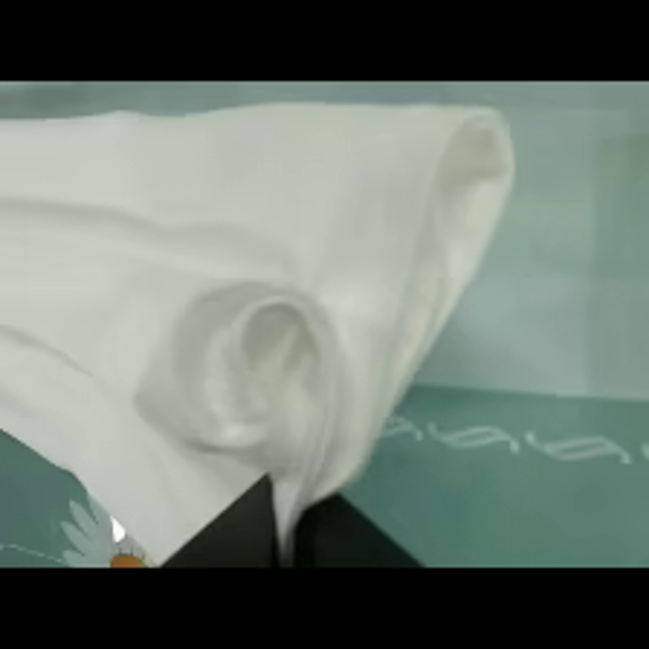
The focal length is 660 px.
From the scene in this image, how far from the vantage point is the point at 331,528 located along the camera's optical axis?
15.1 centimetres

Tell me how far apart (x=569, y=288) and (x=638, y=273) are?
20 millimetres

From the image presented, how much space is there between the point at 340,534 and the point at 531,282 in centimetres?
12.3

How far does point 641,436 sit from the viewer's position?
0.717ft

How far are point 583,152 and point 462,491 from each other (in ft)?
0.425

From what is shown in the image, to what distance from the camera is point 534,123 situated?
0.685 ft

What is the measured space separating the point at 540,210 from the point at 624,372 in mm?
59

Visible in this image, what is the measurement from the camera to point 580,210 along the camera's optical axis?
20.8cm

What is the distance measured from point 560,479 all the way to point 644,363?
51mm

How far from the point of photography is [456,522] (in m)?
0.264

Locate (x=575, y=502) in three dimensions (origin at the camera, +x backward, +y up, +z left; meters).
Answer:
(-0.237, -0.051, -0.104)

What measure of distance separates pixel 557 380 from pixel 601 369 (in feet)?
0.047

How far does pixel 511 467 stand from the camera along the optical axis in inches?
9.68

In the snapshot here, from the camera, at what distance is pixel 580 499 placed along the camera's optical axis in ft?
0.772

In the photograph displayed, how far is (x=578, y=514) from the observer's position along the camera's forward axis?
0.237 meters

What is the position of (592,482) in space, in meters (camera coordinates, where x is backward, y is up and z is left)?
(-0.232, -0.042, -0.108)

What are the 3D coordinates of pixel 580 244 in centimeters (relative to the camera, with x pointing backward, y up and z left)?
(-21.1, 3.7, -9.5)

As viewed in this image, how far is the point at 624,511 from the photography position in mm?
229
